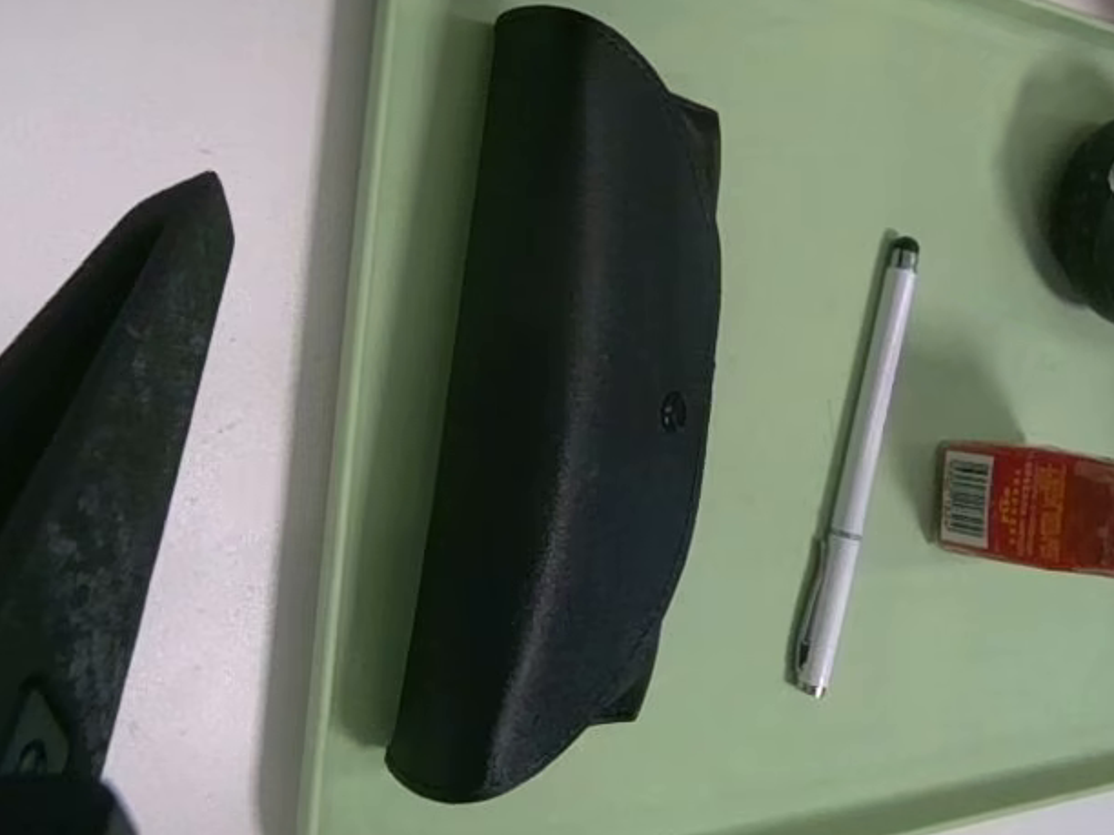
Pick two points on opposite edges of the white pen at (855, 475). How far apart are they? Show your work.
Real size: about 13.8 cm
Edges: (806, 692), (911, 238)
Apparent size = sqrt((911 - 806)^2 + (692 - 238)^2) = 466 px
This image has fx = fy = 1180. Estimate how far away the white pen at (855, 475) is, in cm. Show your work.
Depth = focal length * real size / apparent size = 1180 * 13.8 / 466 = 34.9 cm
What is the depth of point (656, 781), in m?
0.316
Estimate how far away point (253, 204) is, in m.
0.262
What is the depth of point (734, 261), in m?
0.333
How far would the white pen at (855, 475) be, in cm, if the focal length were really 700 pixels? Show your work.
Depth = focal length * real size / apparent size = 700 * 13.8 / 466 = 20.7 cm
